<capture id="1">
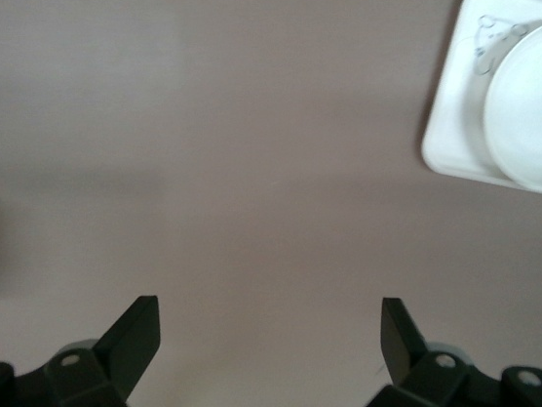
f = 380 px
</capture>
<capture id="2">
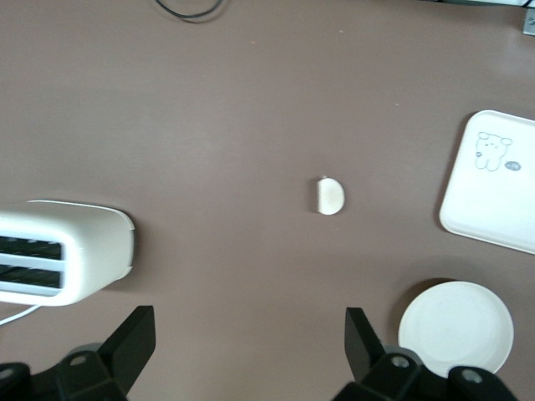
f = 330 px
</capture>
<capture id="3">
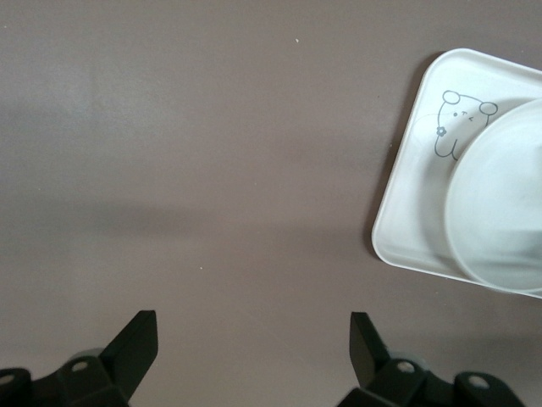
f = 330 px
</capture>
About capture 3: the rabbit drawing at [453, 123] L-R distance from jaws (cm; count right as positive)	+19
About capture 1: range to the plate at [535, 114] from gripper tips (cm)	45
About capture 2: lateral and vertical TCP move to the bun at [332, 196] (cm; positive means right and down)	[+12, -4]
